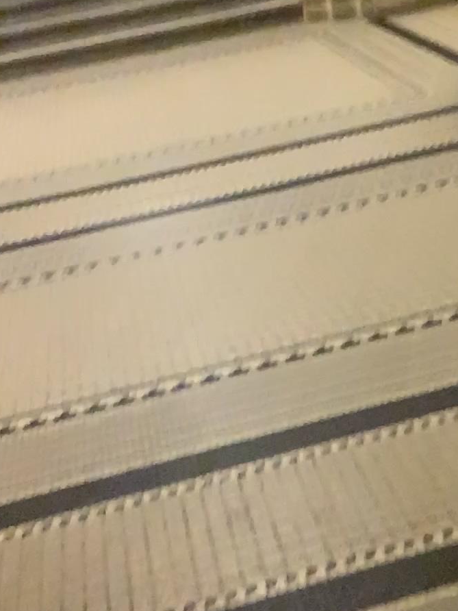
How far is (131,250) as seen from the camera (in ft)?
13.8

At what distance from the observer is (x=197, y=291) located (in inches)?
145

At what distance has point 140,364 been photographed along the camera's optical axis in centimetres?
325

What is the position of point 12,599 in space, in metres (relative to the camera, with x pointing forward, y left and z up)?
(2.30, 0.44, -0.60)

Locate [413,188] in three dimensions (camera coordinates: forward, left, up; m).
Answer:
(4.26, -0.73, 0.46)

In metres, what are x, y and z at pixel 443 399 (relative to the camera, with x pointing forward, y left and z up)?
(2.69, -0.53, -0.24)

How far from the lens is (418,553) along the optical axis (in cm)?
216

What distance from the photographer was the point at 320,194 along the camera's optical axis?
4.42m

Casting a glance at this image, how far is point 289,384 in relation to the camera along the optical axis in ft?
9.65

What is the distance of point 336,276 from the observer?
11.7ft

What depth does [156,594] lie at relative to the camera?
222cm

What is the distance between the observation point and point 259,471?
256cm
